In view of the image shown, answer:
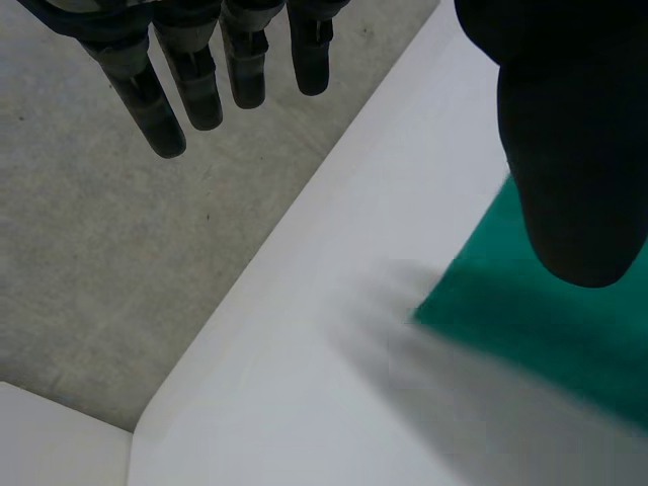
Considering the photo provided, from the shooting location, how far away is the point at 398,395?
0.25m

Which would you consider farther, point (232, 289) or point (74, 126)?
point (232, 289)

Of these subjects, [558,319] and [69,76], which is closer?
[558,319]

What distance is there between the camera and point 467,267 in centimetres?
27.0

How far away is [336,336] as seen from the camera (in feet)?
1.11

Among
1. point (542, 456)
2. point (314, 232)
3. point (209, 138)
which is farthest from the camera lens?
point (209, 138)

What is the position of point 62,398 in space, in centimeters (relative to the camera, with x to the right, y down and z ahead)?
(-40.1, 23.2, 60.2)

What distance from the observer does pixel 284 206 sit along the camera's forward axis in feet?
2.25

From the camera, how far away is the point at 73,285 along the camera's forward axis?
1.917ft

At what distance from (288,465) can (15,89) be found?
0.58m

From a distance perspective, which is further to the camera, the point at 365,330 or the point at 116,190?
the point at 116,190

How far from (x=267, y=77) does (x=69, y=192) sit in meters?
0.35

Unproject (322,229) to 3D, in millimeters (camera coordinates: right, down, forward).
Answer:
(-3, -22, 508)

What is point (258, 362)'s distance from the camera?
1.391 feet

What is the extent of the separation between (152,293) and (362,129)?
423 millimetres

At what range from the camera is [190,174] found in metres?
0.62

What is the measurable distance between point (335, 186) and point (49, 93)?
1.348ft

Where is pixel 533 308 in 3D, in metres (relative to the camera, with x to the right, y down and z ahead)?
(0.113, 0.034, 0.215)

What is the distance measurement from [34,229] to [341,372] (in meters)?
0.50

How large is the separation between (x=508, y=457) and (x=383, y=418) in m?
0.08

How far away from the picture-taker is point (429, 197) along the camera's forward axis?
0.36 meters

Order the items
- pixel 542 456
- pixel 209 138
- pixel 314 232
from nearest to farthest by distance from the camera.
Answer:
pixel 542 456, pixel 314 232, pixel 209 138

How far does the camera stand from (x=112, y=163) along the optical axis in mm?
579
